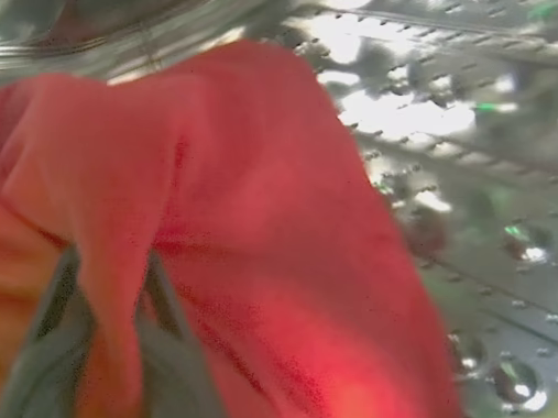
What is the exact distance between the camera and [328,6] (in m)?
0.29

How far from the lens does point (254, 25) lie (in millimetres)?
294

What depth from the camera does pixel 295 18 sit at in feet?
0.96

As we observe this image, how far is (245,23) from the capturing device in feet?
0.97

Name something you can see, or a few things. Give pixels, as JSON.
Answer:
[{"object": "plain red garment", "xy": [255, 284]}]

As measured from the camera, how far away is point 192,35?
0.29m

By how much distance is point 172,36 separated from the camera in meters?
0.29
